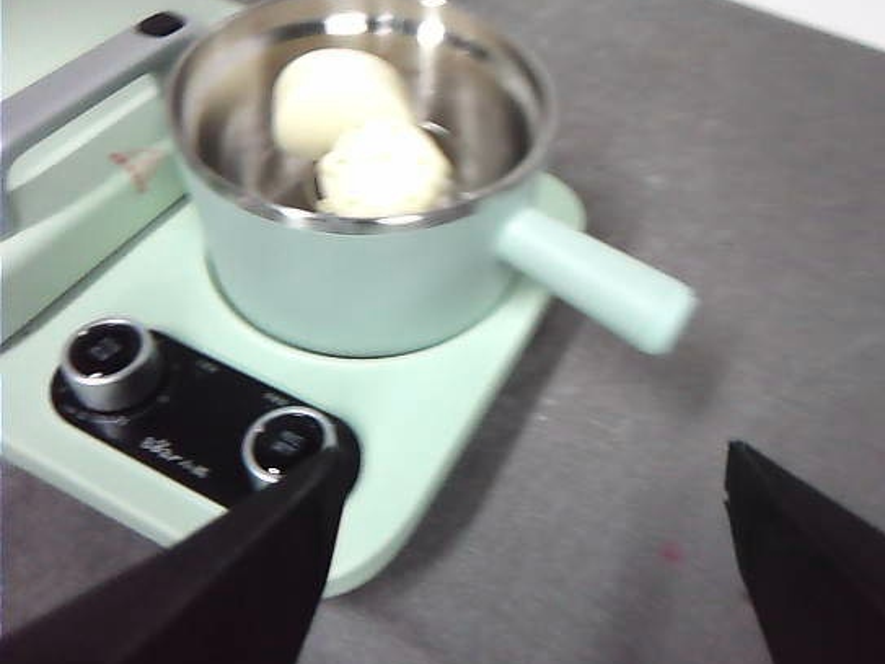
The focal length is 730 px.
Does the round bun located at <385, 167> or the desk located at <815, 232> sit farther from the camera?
desk

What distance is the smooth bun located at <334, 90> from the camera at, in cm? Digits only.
33.2

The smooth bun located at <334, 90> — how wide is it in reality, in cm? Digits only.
4.2

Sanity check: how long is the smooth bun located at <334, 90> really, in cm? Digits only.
6.1

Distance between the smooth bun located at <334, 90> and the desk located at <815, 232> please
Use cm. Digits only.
33.7

